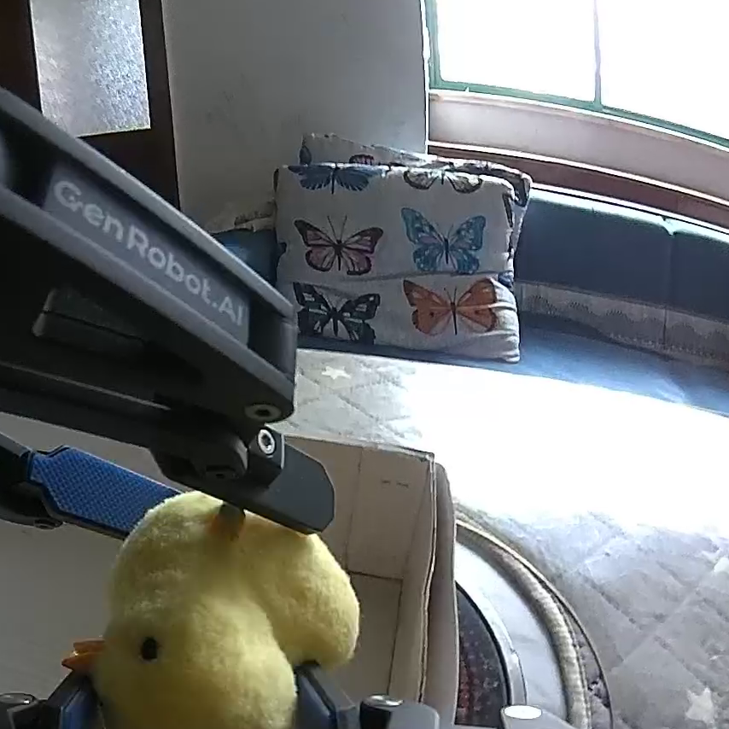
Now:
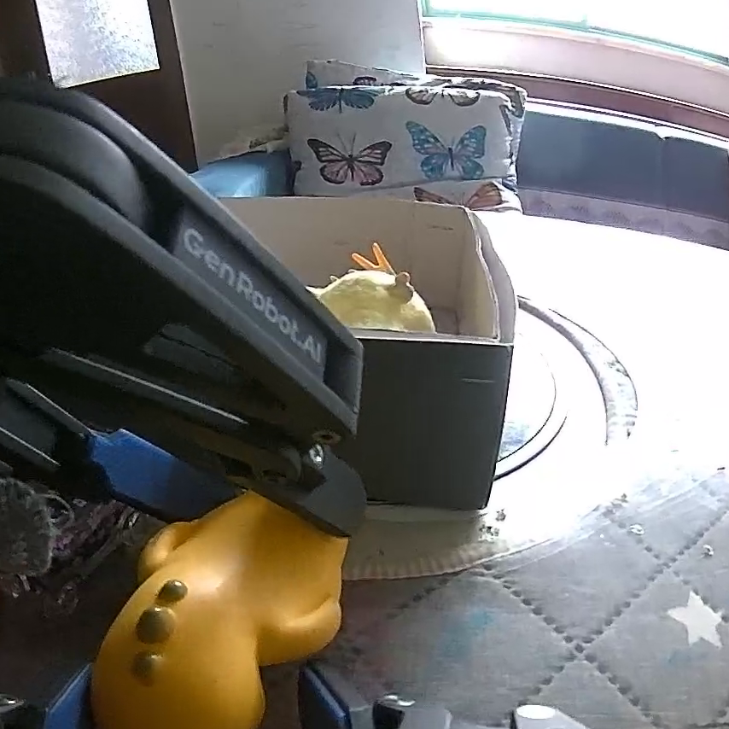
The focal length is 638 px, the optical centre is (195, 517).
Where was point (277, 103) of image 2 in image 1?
[268, 178]
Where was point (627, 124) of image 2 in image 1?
[635, 216]
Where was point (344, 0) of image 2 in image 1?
[348, 69]
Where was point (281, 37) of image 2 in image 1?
[279, 105]
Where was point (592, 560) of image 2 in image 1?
out of view
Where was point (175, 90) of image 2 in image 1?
[165, 152]
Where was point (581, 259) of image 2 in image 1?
[581, 459]
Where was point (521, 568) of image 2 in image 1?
out of view
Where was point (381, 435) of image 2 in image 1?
out of view
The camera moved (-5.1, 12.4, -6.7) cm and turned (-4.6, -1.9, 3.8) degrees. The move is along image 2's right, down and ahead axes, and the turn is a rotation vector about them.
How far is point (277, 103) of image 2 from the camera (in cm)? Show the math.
Match in image 1: (268, 178)
Lens distortion: too large to triangulate
Depth by eye ≈ 167.3 cm
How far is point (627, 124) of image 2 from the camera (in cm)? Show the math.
Match in image 1: (635, 216)
Lens distortion: too large to triangulate
Depth by eye ≈ 122.5 cm
